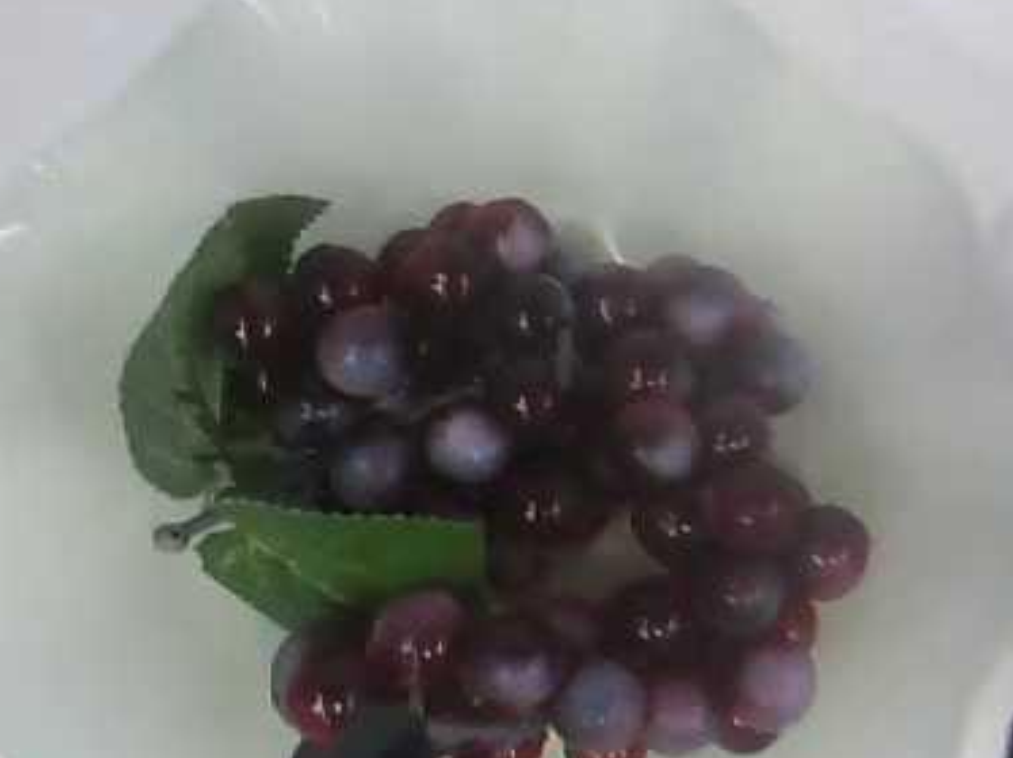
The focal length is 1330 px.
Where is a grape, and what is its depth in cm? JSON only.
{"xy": [361, 355], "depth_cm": 25.7}
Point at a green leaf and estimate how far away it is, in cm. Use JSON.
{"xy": [296, 564], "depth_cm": 25.0}
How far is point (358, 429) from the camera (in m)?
0.262
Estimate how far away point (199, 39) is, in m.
0.257
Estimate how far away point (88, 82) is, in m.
0.307
